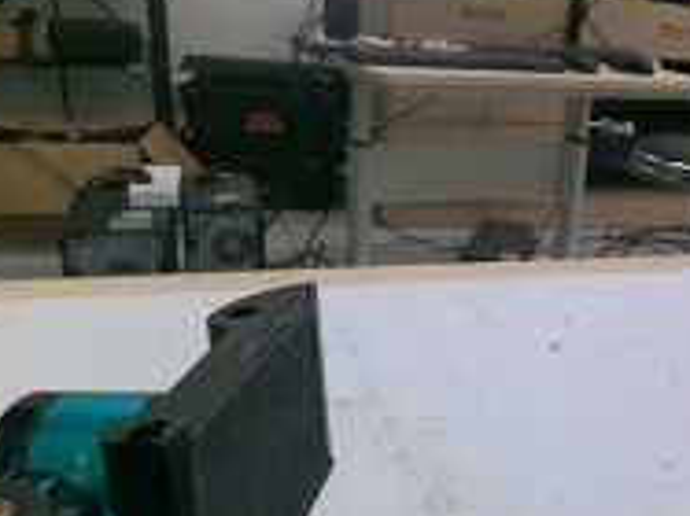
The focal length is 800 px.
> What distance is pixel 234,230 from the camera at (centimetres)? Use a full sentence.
The camera sees pixel 234,230 at a depth of 172.0 centimetres.
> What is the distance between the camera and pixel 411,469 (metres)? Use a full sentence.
The camera sees pixel 411,469 at a depth of 0.272 metres.
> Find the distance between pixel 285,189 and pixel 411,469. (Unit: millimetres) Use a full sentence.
The real-world distance between pixel 285,189 and pixel 411,469 is approximately 2592 millimetres.
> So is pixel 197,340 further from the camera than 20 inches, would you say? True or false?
false
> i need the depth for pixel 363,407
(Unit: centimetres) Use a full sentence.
Pixel 363,407 lies at roughly 31.3 centimetres from the camera.
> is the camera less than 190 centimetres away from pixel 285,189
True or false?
false
